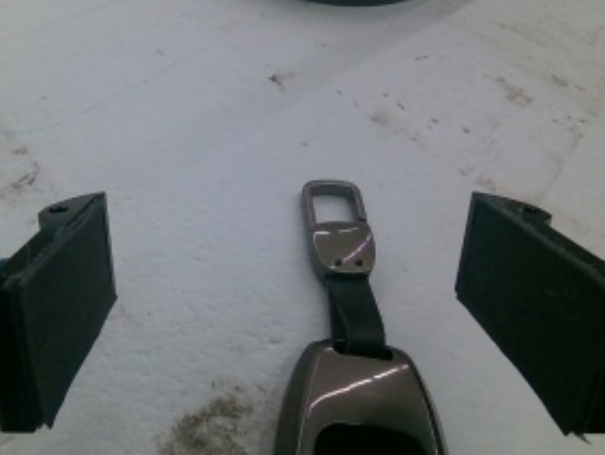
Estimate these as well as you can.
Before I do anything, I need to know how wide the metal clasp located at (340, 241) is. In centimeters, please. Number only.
2.3
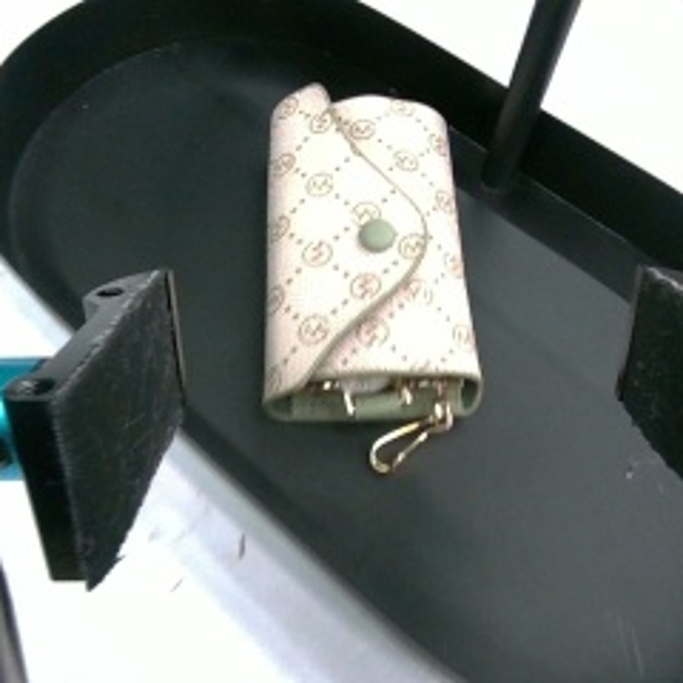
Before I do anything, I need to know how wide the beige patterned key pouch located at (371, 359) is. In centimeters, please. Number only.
5.7
